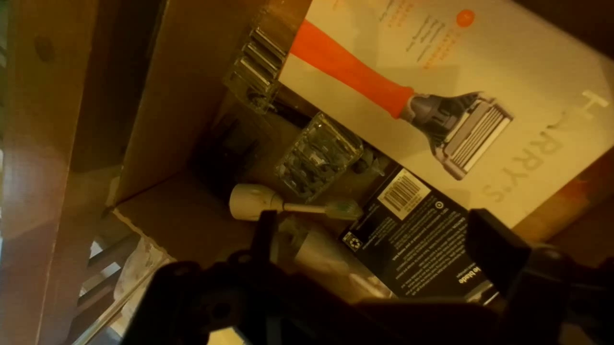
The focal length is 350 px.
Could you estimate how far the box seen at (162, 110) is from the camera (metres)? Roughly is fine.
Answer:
0.25 metres
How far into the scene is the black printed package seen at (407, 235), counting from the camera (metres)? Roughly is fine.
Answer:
0.28 metres
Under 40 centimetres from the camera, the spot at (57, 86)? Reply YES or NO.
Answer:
YES
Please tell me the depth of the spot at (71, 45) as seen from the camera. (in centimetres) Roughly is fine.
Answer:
20 centimetres
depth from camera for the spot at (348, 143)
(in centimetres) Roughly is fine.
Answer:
26 centimetres
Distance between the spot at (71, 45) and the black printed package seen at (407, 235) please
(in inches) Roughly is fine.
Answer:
10 inches
